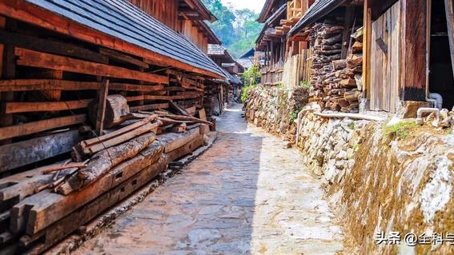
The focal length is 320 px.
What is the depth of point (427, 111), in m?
3.27
